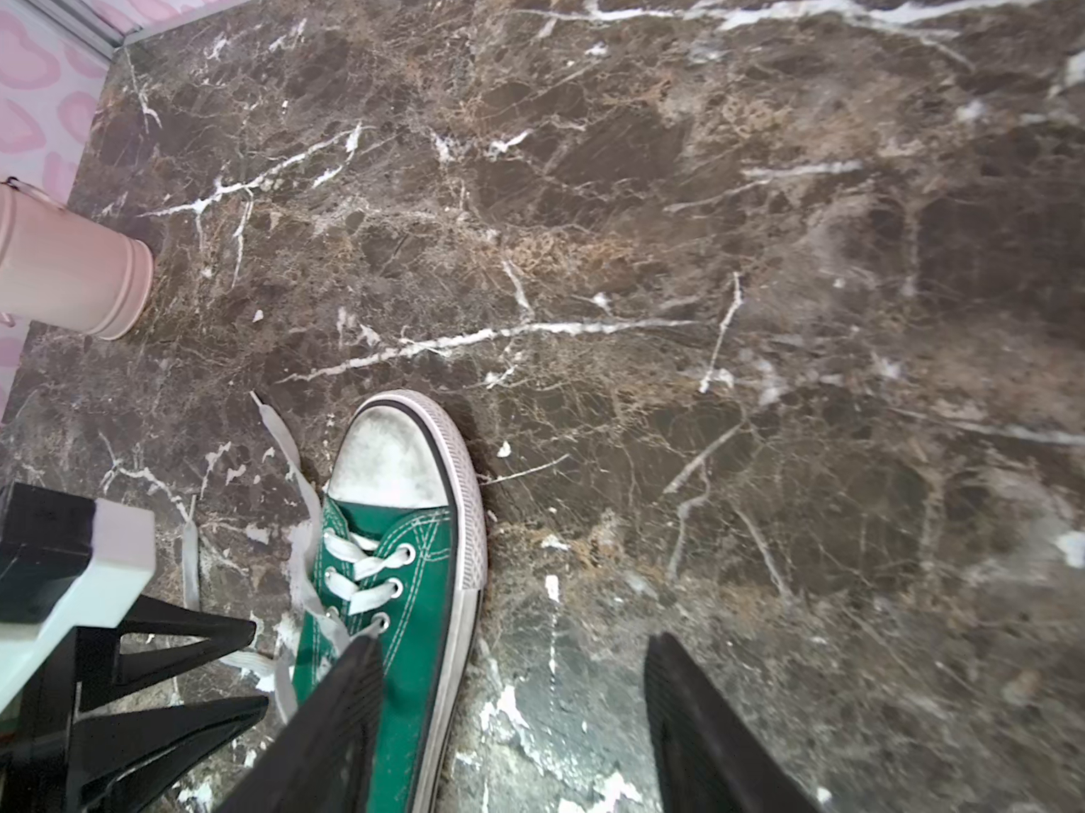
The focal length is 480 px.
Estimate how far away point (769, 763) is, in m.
0.064
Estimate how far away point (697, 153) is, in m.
0.242
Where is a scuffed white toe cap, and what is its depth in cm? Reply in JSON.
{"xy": [388, 472], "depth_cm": 23.7}
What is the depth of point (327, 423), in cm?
31.3
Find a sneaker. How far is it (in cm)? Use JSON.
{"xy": [397, 572], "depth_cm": 23.0}
